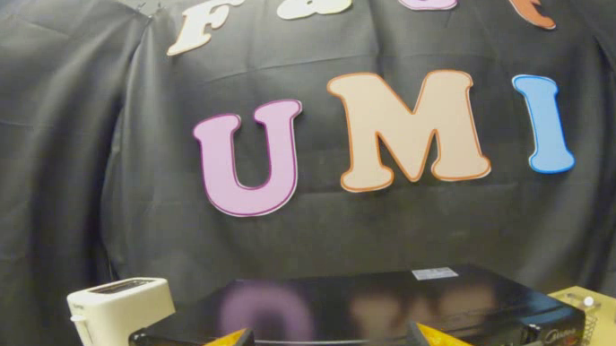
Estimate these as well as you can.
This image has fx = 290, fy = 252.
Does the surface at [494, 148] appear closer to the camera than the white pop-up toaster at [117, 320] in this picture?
no

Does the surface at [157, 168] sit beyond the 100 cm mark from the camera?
no

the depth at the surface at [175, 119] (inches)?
Roughly 30.5 in from the viewpoint.

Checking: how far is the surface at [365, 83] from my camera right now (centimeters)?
I'd say 65.9 cm.

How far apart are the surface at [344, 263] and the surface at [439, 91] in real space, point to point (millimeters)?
It's about 508 mm.

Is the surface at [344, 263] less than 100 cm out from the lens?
yes

